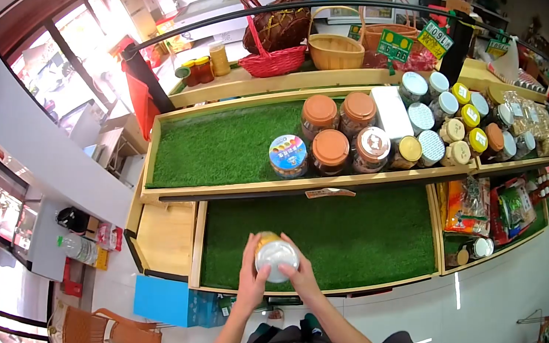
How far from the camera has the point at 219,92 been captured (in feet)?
2.77

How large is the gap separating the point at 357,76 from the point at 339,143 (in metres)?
0.39

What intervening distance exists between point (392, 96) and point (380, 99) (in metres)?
0.05

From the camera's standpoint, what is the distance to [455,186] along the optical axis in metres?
0.86

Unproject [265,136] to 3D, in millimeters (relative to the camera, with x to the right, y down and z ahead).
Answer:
(-30, -119, 755)

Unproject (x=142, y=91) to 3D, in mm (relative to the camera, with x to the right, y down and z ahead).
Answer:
(-456, -281, 661)

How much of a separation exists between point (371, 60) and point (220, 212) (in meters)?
0.98

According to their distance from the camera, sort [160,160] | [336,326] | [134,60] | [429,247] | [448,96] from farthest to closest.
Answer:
[429,247]
[160,160]
[134,60]
[448,96]
[336,326]

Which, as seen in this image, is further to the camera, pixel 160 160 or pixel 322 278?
pixel 322 278

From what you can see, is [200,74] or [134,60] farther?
[200,74]

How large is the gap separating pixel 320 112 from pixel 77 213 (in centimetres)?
213.4

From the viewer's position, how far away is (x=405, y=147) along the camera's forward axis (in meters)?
0.54

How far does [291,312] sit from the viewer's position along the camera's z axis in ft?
4.48

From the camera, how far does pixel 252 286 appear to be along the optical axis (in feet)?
1.36

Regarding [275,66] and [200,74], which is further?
[200,74]

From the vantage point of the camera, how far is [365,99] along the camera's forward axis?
0.60 meters

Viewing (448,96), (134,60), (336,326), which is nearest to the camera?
(336,326)

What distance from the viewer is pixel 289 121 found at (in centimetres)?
76.0

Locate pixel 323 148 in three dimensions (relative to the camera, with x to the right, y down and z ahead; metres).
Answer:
(0.127, -0.059, 0.578)

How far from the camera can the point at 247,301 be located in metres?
0.41

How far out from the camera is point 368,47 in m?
0.80

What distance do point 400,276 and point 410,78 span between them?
81.9cm

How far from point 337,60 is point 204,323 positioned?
1.41 metres
